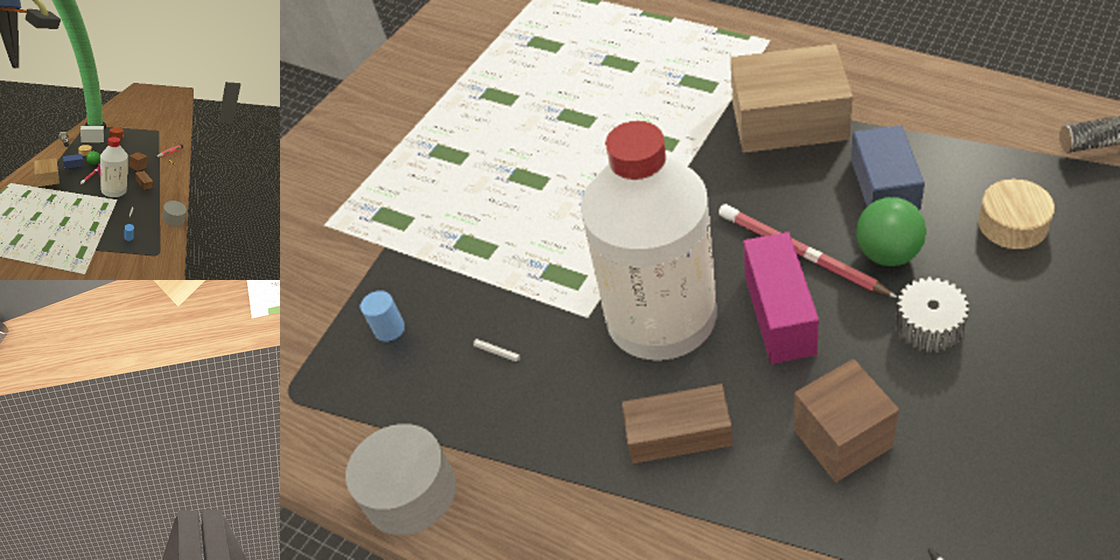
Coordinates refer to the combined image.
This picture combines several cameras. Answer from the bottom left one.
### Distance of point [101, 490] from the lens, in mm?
1524

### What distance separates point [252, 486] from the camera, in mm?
1461

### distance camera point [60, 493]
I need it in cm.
154.3

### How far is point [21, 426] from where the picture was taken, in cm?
141.5

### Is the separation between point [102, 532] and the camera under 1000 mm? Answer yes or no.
No.

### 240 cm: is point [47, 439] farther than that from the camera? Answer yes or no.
No.

